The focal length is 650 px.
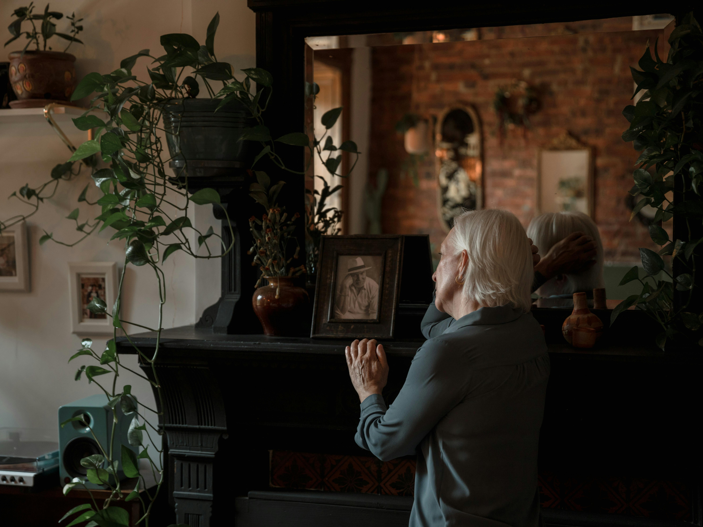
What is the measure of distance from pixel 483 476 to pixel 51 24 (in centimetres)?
227

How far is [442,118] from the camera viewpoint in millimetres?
2757

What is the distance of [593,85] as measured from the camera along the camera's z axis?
7.34ft

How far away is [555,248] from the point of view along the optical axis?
2.12 m

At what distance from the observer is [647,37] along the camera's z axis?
6.62ft

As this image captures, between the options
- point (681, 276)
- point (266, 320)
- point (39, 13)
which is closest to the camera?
point (681, 276)

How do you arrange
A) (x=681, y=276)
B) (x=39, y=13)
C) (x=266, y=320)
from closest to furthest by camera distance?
(x=681, y=276)
(x=266, y=320)
(x=39, y=13)

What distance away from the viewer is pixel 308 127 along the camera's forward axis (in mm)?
2293

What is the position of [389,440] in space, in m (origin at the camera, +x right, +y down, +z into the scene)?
(0.09, 0.41, 1.51)

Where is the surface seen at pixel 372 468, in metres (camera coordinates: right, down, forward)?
(0.07, 0.70, 2.21)

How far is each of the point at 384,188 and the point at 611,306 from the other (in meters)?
0.90

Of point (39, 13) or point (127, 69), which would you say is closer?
point (127, 69)

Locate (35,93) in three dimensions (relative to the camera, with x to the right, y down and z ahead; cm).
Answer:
(-119, -64, 247)

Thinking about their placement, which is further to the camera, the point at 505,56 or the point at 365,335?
the point at 505,56

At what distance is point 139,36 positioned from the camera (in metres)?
2.54

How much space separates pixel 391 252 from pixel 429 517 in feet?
2.68

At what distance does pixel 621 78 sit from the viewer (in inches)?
83.3

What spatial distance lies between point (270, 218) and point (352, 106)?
562 millimetres

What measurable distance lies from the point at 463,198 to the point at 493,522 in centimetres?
164

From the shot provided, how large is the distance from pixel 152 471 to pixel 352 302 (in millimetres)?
1092

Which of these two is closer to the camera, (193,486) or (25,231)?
(193,486)

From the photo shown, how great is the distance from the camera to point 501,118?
280 centimetres

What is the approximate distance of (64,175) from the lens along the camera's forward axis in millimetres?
2649
